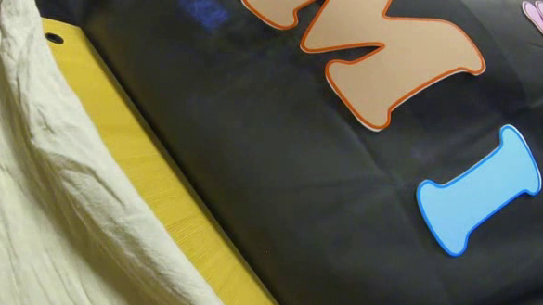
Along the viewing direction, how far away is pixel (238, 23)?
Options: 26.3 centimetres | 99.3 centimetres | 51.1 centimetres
51.1 centimetres
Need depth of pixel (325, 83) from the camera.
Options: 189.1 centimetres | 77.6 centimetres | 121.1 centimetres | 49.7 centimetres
49.7 centimetres
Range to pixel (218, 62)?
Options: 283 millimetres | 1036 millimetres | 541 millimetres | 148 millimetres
541 millimetres
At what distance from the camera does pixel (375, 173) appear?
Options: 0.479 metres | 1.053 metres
0.479 metres
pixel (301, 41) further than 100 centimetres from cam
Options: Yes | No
No
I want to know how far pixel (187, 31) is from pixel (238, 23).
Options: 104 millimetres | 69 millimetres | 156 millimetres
104 millimetres
